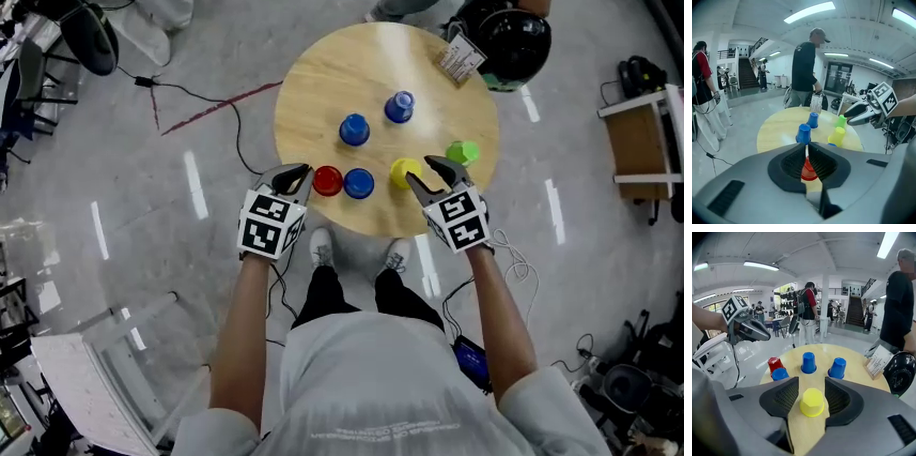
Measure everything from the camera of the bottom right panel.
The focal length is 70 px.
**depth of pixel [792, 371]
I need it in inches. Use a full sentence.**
Looking through the camera, pixel [792, 371] is about 11.4 inches away.

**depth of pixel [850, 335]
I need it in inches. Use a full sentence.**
Looking through the camera, pixel [850, 335] is about 95.7 inches away.

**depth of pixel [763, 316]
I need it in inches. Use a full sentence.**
Looking through the camera, pixel [763, 316] is about 119.5 inches away.

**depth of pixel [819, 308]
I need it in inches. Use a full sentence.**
Looking through the camera, pixel [819, 308] is about 102.9 inches away.

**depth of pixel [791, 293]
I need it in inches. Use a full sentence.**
Looking through the camera, pixel [791, 293] is about 98.8 inches away.

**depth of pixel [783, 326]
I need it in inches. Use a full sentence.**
Looking through the camera, pixel [783, 326] is about 92.4 inches away.

